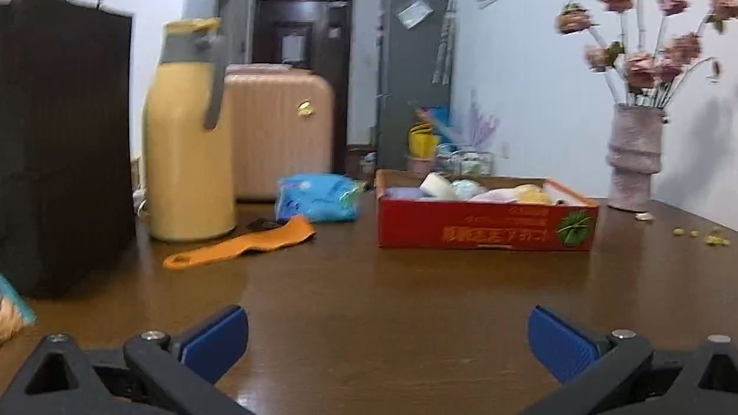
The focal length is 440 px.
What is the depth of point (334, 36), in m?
4.77
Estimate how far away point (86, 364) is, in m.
0.07
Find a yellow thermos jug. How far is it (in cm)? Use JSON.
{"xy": [189, 137], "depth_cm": 54.1}
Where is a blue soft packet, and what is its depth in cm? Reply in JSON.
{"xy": [318, 198], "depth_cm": 69.9}
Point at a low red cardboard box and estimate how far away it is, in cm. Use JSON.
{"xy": [486, 229], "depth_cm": 59.6}
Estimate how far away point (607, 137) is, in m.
1.33
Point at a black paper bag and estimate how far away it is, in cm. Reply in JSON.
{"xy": [47, 143], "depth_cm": 34.9}
